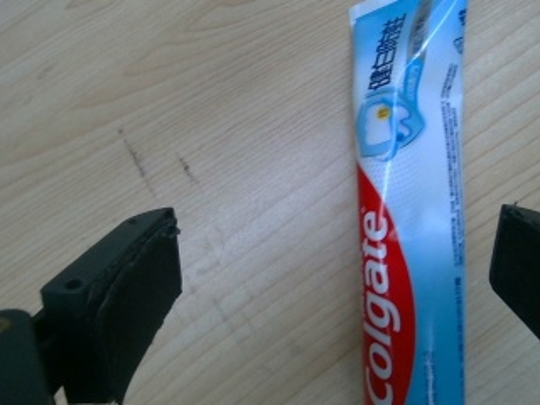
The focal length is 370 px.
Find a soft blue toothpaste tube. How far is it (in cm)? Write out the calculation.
Location: (407, 32)
Edge pixels: (360, 202), (461, 202)
Size in the image = 461 - 360 = 101 px
Actual size ≈ 4.0 cm
Depth = focal length · actual size / size in the image = 370 · 4.0 / 101 = 14.7 cm
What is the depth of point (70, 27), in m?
0.202
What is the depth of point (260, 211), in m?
0.178
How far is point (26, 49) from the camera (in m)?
0.203
